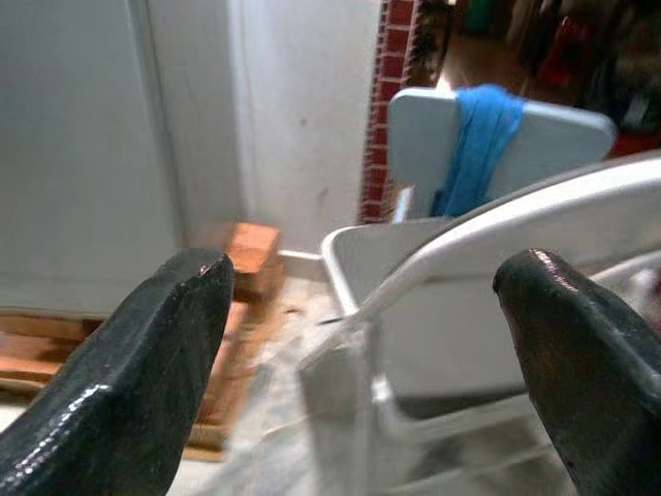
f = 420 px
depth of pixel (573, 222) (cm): 26.2
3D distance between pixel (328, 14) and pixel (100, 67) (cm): 50.4
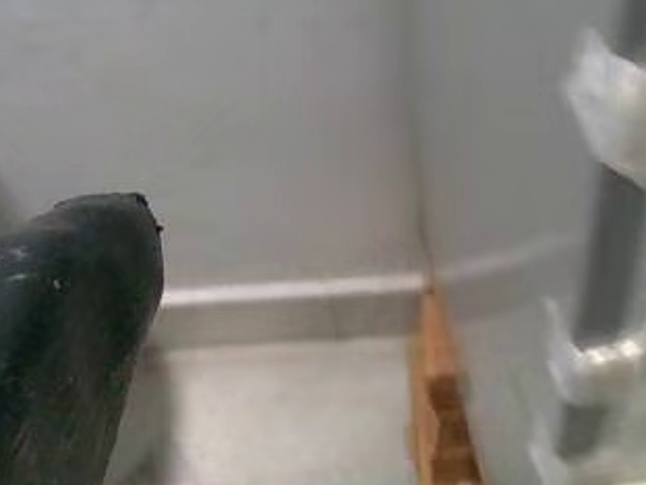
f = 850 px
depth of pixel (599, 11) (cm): 22.5
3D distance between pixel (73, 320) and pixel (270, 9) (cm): 67.7
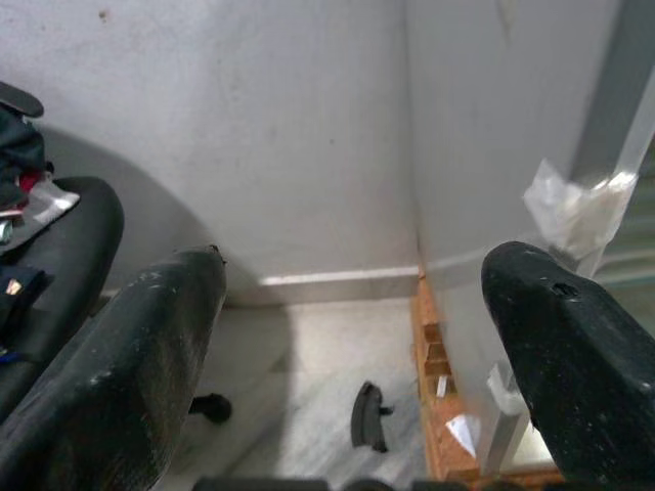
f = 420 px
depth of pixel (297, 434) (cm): 81.5
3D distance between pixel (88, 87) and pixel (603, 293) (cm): 77.2
